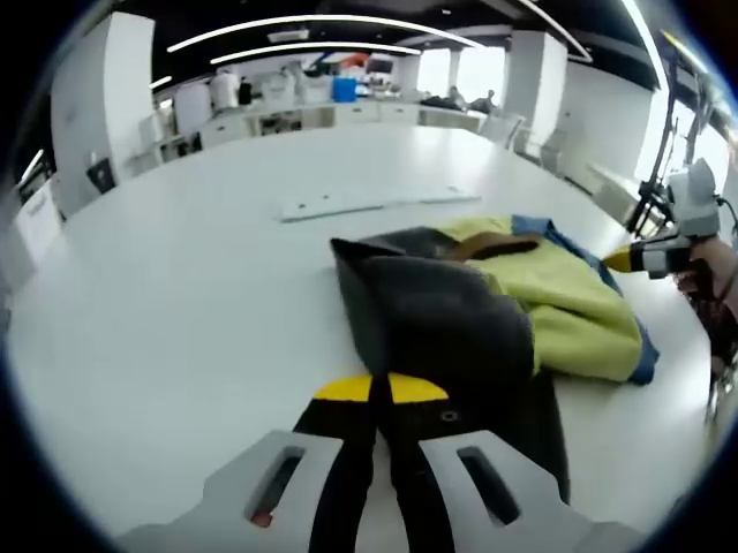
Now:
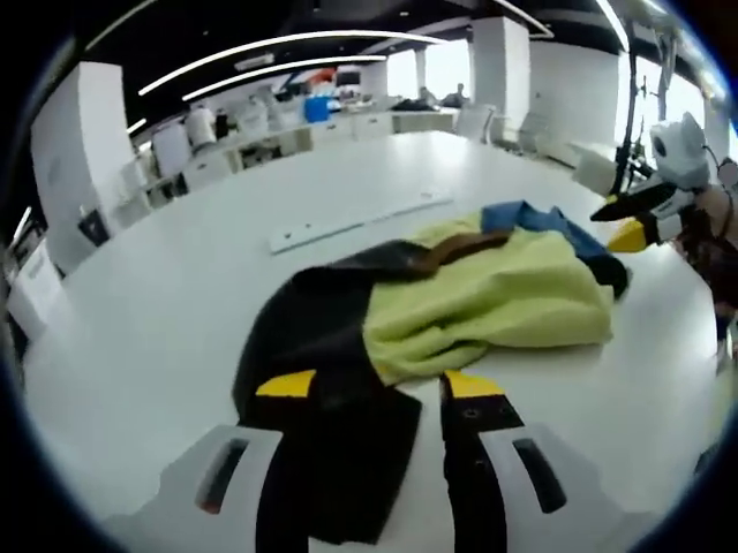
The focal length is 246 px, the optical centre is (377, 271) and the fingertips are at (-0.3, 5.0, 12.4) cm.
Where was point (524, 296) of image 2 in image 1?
[557, 309]
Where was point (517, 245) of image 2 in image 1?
[543, 255]
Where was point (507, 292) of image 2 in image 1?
[542, 301]
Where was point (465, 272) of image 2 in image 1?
[499, 271]
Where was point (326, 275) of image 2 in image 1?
[357, 252]
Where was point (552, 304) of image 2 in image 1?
[588, 328]
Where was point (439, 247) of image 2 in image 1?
[469, 241]
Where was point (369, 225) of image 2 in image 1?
[388, 209]
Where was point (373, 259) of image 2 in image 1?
[400, 243]
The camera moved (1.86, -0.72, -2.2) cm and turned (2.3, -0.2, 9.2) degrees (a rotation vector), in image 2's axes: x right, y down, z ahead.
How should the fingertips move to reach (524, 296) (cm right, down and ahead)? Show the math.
Match in image 1: (557, 309)
Lens distortion: too large to triangulate
Depth: about 16.0 cm
Right of the camera: about 11.0 cm
Down from the camera: about 1.9 cm
From the fingertips = (right, down, depth) - fingertips = (11.0, 1.9, 16.0) - (-0.3, 5.0, 12.4) = (11.3, -3.1, 3.6) cm
Would the fingertips close on that exact spot? no
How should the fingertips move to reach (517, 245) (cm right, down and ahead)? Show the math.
Match in image 1: (543, 255)
Lens distortion: too large to triangulate
Depth: about 25.8 cm
Right of the camera: about 16.6 cm
Down from the camera: about -3.0 cm
From the fingertips = (right, down, depth) - fingertips = (16.6, -3.0, 25.8) - (-0.3, 5.0, 12.4) = (16.9, -8.0, 13.4) cm
Would the fingertips close on that exact spot? no
